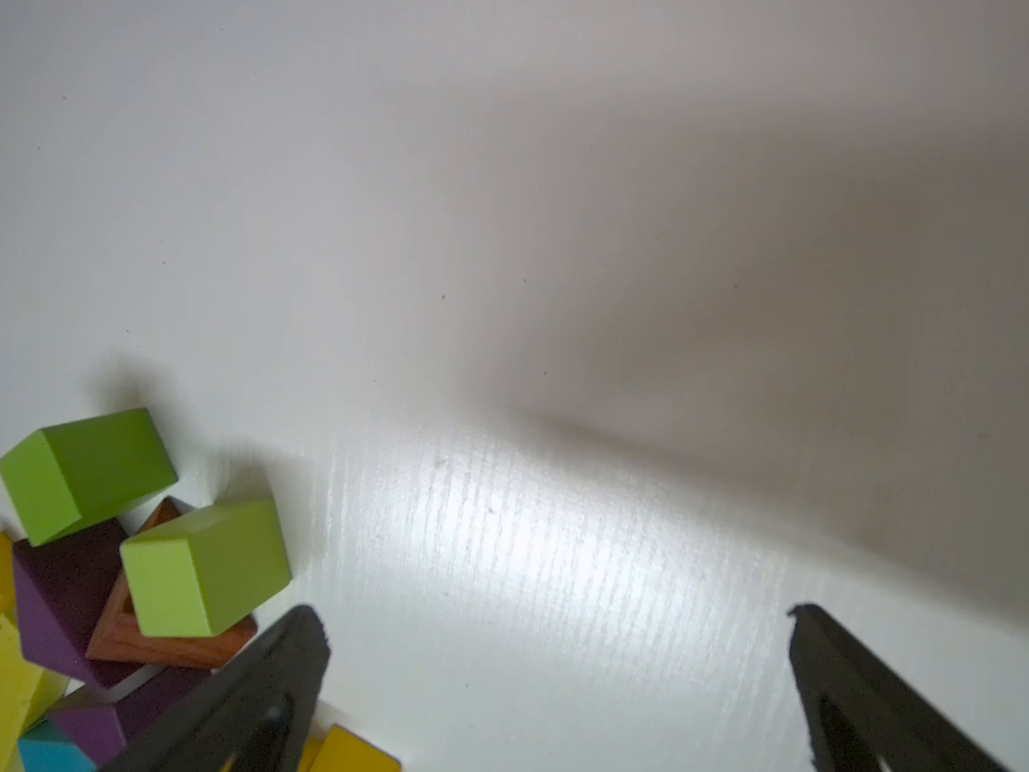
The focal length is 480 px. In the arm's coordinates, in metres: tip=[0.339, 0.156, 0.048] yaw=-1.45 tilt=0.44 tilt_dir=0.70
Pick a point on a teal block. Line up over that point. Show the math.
Teal block: at (59, 764)
Spot straight below the gripper: (582, 542)
Error right in the image: about -0.216 m
Error up in the image: about -0.113 m
Image right, in the arm's axes = (cos(yaw), sin(yaw)) = (cos(-1.45), sin(-1.45)) = (0.121, -0.993)
Image up, in the arm's axes = (-sin(yaw), cos(yaw)) = (0.993, 0.121)
Move = error right * image right + error up * image up = -0.216 * (0.121, -0.993) + (-0.113) * (0.993, 0.121) = (-0.138, 0.201) m
New position = tip + move = (0.339, 0.156) + (-0.138, 0.201) = (0.201, 0.357) m
Length of the move = sqrt((-0.138)^2 + 0.201^2) = 0.244 m
Lined up before the move (within 0.02 m)? 0.244 >= 0.02, so no
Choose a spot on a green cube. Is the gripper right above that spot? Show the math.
Green cube: at (205, 566)
Spot straight below the gripper: (582, 542)
Error right in the image: about -0.109 m
Error up in the image: about -0.009 m
Image right, in the arm's axes = (cos(yaw), sin(yaw)) = (cos(-1.45), sin(-1.45)) = (0.121, -0.993)
Image up, in the arm's axes = (-sin(yaw), cos(yaw)) = (0.993, 0.121)
Move = error right * image right + error up * image up = -0.109 * (0.121, -0.993) + (-0.009) * (0.993, 0.121) = (-0.022, 0.107) m
New position = tip + move = (0.339, 0.156) + (-0.022, 0.107) = (0.317, 0.263) m
Length of the move = sqrt((-0.022)^2 + 0.107^2) = 0.109 m
Lined up (within 0.02 m)? 0.109 >= 0.02, so no
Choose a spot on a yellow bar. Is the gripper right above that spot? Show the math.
Yellow bar: at (17, 687)
Spot straight below the gripper: (582, 542)
Error right in the image: about -0.236 m
Error up in the image: about -0.085 m
Image right, in the arm's axes = (cos(yaw), sin(yaw)) = (cos(-1.45), sin(-1.45)) = (0.121, -0.993)
Image up, in the arm's axes = (-sin(yaw), cos(yaw)) = (0.993, 0.121)
Move = error right * image right + error up * image up = -0.236 * (0.121, -0.993) + (-0.085) * (0.993, 0.121) = (-0.113, 0.224) m
New position = tip + move = (0.339, 0.156) + (-0.113, 0.224) = (0.226, 0.380) m
Length of the move = sqrt((-0.113)^2 + 0.224^2) = 0.251 m
Lined up (within 0.02 m)? 0.251 >= 0.02, so no
